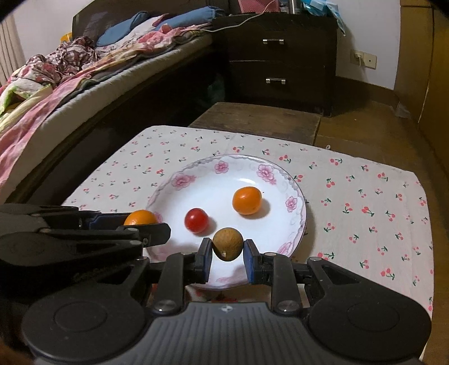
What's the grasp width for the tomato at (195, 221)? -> Looks like 28 millimetres.
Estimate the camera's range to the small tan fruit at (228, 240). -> 142 millimetres, roughly.
